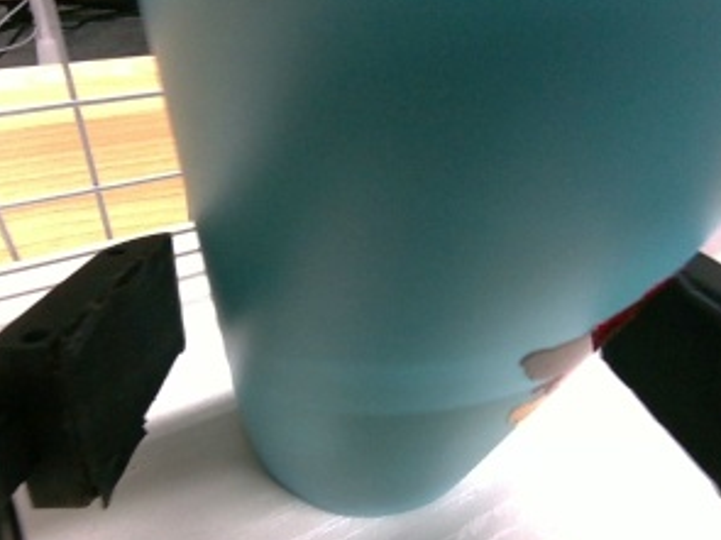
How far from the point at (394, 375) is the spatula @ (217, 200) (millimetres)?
No spatula in this image
Can you see a teal cup? (yes/no)
Yes
Report the point-to-point distance between the point at (37, 289) and the point at (284, 164). In millimetres, please.
122 millimeters
